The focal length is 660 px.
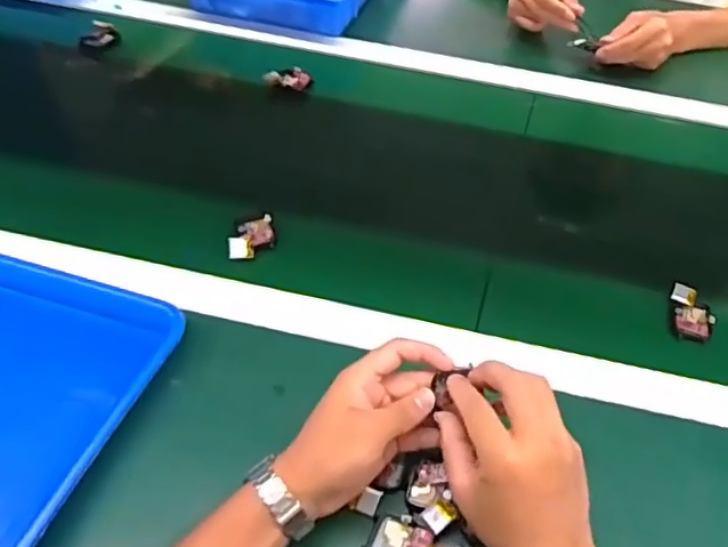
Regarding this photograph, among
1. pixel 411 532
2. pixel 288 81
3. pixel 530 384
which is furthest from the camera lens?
pixel 288 81

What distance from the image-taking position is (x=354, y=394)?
1.503ft

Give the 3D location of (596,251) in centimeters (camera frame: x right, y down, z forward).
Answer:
(49.3, -4.6, 133.7)

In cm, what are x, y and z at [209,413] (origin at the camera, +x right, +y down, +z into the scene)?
(-12.1, 11.4, 58.7)

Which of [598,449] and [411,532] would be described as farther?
[598,449]

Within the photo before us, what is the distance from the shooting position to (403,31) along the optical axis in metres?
1.086

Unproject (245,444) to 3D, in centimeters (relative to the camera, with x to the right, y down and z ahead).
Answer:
(-9.3, 14.3, 59.6)

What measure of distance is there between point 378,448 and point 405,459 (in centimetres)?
7.2

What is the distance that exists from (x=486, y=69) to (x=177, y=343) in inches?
20.18

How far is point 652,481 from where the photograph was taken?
0.535m

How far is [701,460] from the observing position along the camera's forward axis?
0.522 metres

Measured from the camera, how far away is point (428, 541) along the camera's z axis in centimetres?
47.5

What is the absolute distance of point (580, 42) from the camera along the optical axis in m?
0.820

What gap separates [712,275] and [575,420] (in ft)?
2.481

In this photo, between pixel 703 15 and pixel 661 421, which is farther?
pixel 703 15

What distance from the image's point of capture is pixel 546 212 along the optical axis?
1.344 m

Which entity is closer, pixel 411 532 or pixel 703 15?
pixel 411 532

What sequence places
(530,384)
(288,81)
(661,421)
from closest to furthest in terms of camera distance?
(530,384)
(661,421)
(288,81)

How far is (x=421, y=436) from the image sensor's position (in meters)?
0.487

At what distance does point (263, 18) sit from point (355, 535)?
70.7 centimetres

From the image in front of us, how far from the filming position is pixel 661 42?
793 mm

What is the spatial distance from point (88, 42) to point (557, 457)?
79.2 cm

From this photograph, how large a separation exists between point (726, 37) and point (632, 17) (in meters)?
0.158
